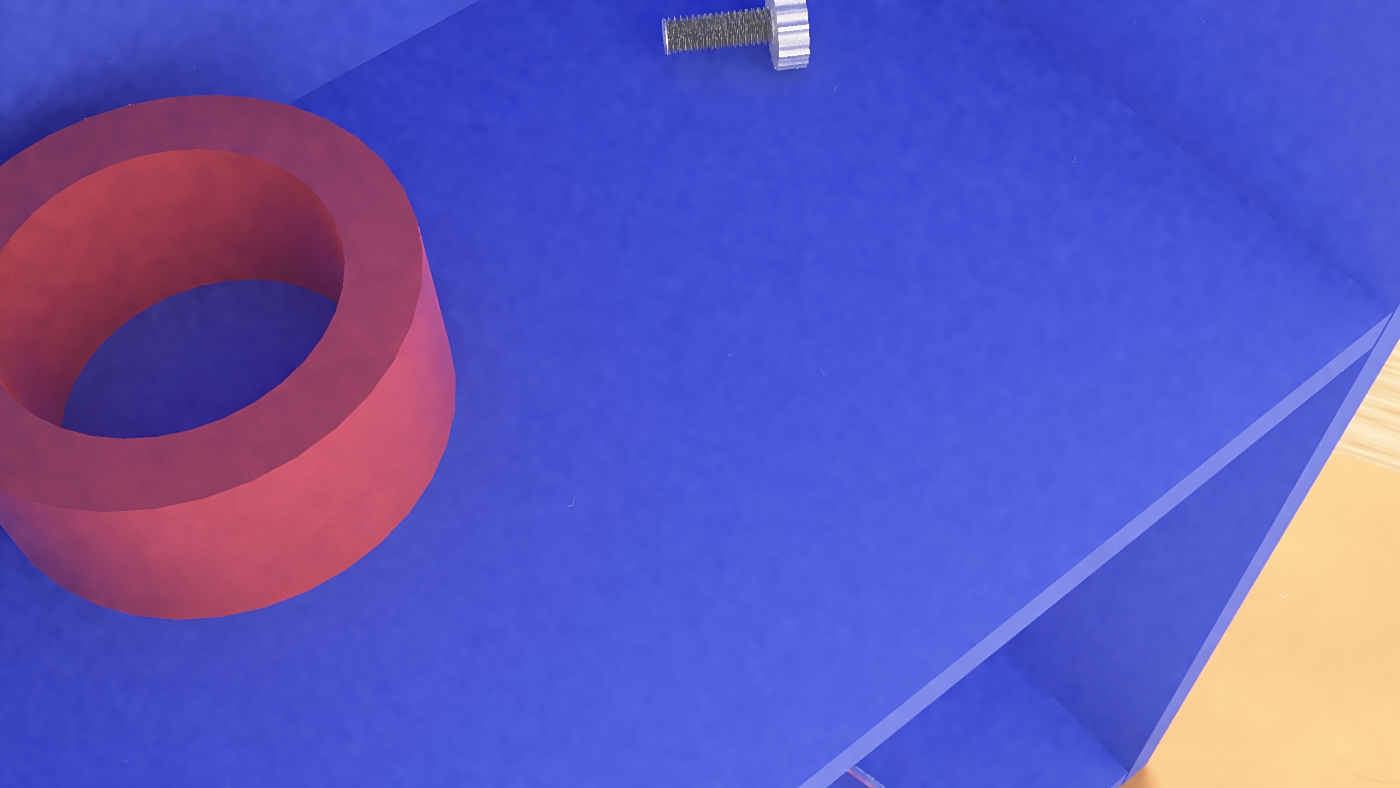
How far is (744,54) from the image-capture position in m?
0.440

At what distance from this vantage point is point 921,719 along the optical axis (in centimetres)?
66.8

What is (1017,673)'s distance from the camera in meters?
0.678

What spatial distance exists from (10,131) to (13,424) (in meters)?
0.095

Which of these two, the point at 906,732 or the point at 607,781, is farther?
the point at 906,732

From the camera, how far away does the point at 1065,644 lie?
0.636 metres

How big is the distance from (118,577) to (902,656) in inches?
6.49

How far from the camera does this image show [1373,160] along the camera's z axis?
1.208 ft

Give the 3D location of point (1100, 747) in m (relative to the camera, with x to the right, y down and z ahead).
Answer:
(0.163, 0.144, 0.660)

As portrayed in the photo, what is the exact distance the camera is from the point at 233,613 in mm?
351

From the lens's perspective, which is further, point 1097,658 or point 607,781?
point 1097,658

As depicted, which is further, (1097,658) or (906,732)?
(906,732)

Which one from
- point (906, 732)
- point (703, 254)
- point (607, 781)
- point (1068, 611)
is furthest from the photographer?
point (906, 732)

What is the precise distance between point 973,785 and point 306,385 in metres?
0.410

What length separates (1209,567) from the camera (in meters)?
0.519

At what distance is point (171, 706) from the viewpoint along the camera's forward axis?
34.0 cm

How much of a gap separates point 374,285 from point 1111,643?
364mm

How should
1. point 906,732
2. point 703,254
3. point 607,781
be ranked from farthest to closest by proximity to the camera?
1. point 906,732
2. point 703,254
3. point 607,781

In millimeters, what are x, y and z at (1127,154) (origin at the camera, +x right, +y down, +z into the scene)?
(111, -62, 418)

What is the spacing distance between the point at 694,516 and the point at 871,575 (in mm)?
42

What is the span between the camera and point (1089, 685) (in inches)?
25.14

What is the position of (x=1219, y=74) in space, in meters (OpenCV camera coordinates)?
(0.126, -0.078, 0.393)

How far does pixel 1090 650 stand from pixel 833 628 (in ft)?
0.996
